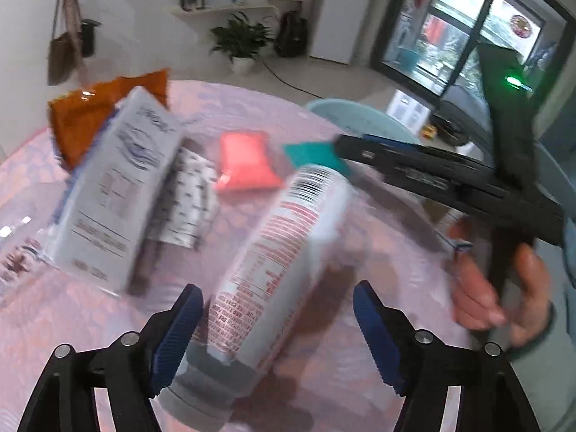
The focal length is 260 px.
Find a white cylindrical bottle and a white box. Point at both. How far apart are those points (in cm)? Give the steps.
White cylindrical bottle: at (246, 324), depth ≈ 10.4 cm
White box: at (98, 234), depth ≈ 10.7 cm
Gap in the image plane ≈ 8.7 cm
Depth gap = 10.7 − 10.4 = 0.3 cm
Distance = √(gap in the image plane² + depth gap²) = √(8.7² + 0.3²) = 8.7 cm
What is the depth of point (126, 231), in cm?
12.4
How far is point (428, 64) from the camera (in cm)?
266.1
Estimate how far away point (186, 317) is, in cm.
9.1
